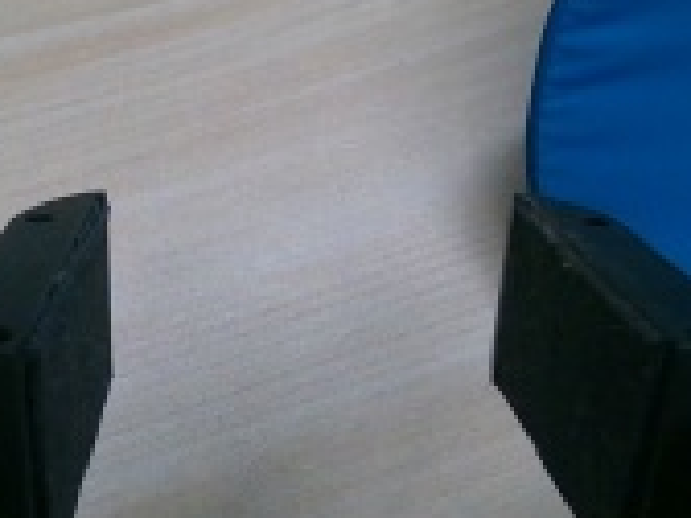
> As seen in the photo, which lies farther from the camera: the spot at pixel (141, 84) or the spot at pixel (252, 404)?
The spot at pixel (141, 84).
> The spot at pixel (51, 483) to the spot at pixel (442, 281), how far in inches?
About 3.6 inches.
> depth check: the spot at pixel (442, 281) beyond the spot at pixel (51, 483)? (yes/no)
Yes.
